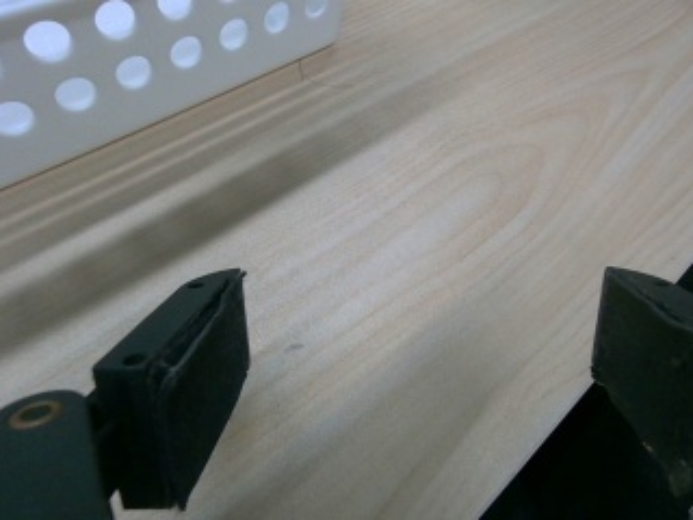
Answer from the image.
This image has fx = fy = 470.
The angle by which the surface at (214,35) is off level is 87 deg.
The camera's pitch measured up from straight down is 28 deg.
